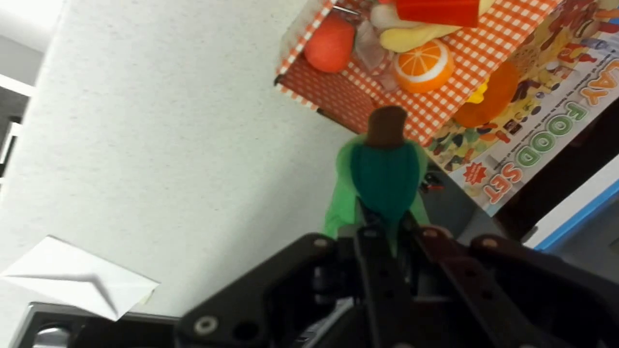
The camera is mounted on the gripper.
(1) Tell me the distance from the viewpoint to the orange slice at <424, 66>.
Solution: approximately 349 millimetres
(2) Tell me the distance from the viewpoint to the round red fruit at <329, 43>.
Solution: approximately 327 millimetres
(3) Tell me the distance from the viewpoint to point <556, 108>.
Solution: approximately 365 millimetres
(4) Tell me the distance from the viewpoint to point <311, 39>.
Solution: approximately 324 millimetres
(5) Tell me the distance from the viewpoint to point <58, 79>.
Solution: approximately 328 millimetres
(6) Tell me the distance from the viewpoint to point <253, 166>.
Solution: approximately 448 millimetres
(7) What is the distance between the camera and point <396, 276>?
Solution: approximately 97 millimetres
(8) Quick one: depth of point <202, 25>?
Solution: approximately 335 millimetres
